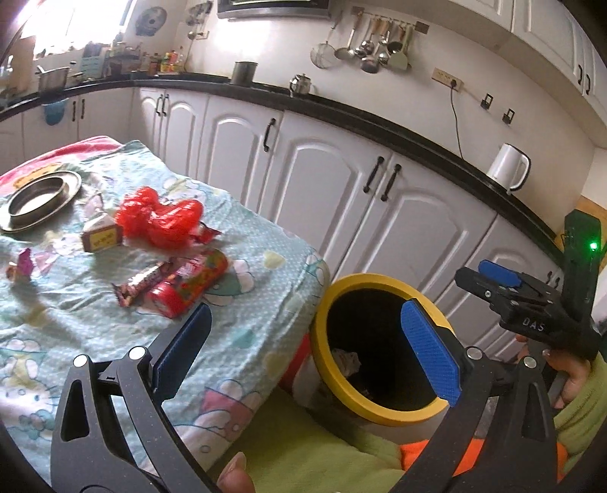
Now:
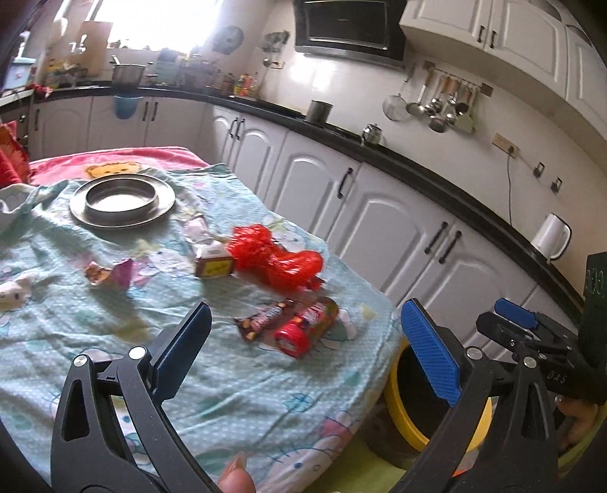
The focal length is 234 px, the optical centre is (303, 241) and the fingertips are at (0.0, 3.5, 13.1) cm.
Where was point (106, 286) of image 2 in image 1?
[18, 280]
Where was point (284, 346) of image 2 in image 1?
[160, 307]
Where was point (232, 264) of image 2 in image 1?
[118, 232]
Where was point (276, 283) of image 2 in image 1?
[160, 242]
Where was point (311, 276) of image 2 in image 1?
[194, 227]
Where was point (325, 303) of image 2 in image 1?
[207, 254]
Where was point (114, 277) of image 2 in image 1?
[20, 270]
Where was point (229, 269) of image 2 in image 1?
[116, 238]
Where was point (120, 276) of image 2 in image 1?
[24, 267]
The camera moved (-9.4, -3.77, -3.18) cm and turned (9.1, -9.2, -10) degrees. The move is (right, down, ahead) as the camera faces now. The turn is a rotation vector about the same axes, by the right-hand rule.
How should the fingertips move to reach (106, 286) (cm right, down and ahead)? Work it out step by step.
Match in image 1: (18, 280)
Lens distortion: too large to triangulate
Depth ≈ 18.3 cm
Right of the camera ≈ -21.4 cm
Down from the camera ≈ 4.9 cm
Offset = (right, down, depth) - fingertips = (-21.4, 4.9, 18.3) - (0.0, 3.5, 13.1) = (-21.4, 1.4, 5.2) cm
Between the fingers? no
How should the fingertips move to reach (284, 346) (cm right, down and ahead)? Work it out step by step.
Match in image 1: (160, 307)
Lens distortion: too large to triangulate
Depth ≈ 22.0 cm
Right of the camera ≈ -1.9 cm
Down from the camera ≈ 10.6 cm
Offset = (right, down, depth) - fingertips = (-1.9, 10.6, 22.0) - (0.0, 3.5, 13.1) = (-1.9, 7.1, 8.9) cm
Between the fingers? no
